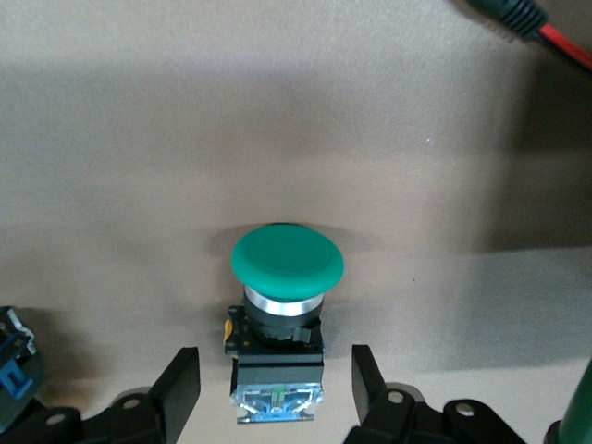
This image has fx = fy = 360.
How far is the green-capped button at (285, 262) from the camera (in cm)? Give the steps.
Actual size ≈ 3.7 cm
Opposite edges: (231, 262), (343, 262)
Size in the image = 343 − 231 = 112 px
Depth = focal length × actual size / size in the image = 360 × 3.7 / 112 = 11.9 cm
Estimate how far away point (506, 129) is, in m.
0.128
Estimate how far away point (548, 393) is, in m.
0.192
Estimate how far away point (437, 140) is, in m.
0.128
